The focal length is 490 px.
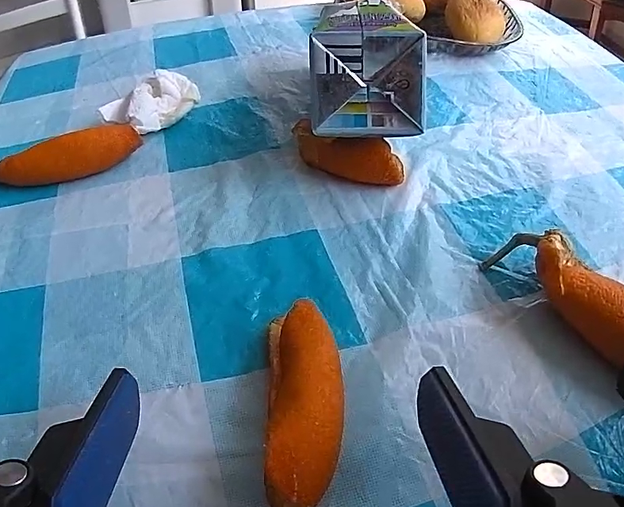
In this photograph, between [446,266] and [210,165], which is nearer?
[446,266]

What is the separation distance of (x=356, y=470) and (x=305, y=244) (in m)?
0.089

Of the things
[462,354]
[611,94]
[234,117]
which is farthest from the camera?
[611,94]

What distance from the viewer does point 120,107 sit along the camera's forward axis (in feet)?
0.774

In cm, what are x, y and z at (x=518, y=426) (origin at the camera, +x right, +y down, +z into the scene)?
(6.5, 5.3, 13.6)

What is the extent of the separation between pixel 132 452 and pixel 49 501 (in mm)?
67

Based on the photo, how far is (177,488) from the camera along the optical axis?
0.121 meters

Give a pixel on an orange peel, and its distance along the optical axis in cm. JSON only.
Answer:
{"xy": [304, 410], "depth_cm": 12.2}

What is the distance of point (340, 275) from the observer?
17.7cm

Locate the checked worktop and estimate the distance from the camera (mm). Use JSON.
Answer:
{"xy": [88, 307], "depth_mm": 163}

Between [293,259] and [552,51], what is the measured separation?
0.979ft

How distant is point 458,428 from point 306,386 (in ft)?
0.159

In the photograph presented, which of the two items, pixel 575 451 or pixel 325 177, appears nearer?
pixel 575 451

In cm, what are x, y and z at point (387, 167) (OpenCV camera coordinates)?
(3.2, -3.7, 20.5)

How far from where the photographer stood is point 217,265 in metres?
0.179

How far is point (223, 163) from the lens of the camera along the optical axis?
224mm

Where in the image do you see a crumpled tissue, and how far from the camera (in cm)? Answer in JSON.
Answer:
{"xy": [161, 98], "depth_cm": 24.1}

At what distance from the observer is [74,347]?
15.1 centimetres

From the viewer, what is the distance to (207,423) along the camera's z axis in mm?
135

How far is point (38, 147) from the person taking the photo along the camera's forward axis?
8.06 inches

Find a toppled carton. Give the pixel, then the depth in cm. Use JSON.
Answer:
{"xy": [369, 73], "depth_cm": 17.6}
